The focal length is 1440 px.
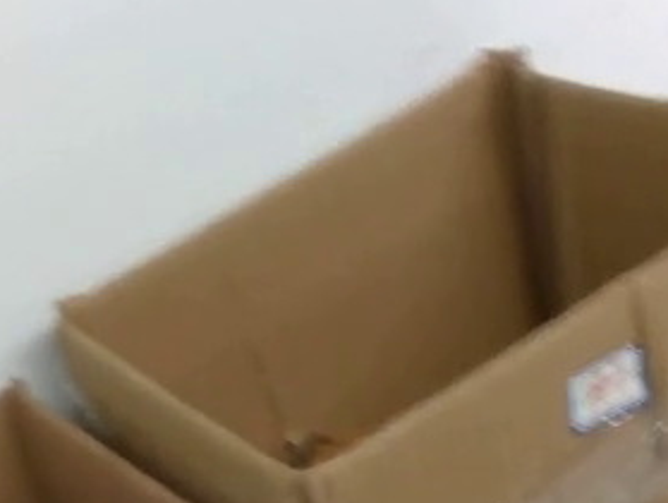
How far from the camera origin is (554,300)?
0.774 m

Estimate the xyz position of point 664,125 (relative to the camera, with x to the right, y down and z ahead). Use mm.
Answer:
(145, -55, 671)

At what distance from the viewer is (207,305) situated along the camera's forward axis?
65.8 centimetres

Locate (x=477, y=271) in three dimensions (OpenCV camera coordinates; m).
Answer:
(0.074, 0.011, 0.763)

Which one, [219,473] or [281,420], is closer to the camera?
[219,473]

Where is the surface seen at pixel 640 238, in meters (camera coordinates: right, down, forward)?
(0.144, -0.005, 0.710)

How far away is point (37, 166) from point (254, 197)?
0.377 ft

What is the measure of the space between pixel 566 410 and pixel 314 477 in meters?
0.115

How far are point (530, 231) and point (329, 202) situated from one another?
12.9 centimetres

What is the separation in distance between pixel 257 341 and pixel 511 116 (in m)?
0.176

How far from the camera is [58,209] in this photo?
0.627m

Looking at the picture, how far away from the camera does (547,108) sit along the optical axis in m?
0.721

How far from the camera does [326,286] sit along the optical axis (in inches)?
27.60

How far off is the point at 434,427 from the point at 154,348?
0.184 meters

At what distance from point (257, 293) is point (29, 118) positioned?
139 mm

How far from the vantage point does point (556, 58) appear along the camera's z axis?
77.8cm

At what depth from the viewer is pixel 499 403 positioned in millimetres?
521

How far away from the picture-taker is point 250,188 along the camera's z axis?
0.686 m

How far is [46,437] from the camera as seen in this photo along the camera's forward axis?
2.006 feet
